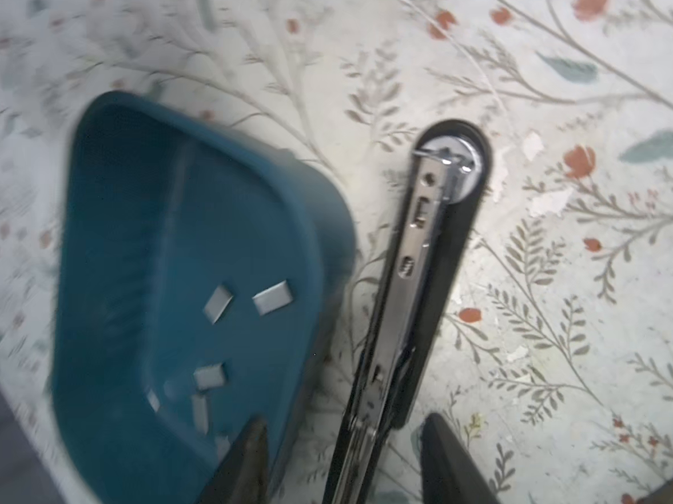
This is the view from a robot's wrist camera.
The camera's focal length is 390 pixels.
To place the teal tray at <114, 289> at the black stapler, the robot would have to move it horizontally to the right in the image.
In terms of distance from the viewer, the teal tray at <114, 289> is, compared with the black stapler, farther.
